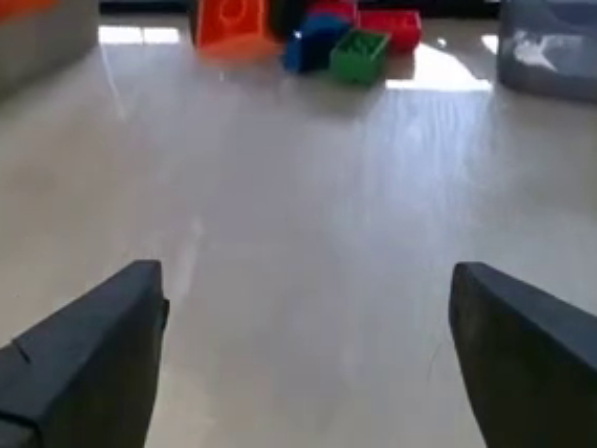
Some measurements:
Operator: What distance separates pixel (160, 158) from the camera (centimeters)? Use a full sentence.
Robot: From the viewpoint of this photo, pixel (160, 158) is 43.3 cm away.
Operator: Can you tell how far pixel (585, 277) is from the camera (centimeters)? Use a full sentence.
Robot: Pixel (585, 277) lies at roughly 35.3 cm from the camera.
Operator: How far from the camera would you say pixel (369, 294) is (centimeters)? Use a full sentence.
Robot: The distance between the lens and pixel (369, 294) is 34.2 cm.
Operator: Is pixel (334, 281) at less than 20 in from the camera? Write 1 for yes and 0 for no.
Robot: 1
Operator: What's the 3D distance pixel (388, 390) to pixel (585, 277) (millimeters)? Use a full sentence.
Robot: distance from pixel (388, 390) to pixel (585, 277) is roughly 125 mm
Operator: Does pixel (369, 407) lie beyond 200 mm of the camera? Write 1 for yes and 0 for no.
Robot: 1
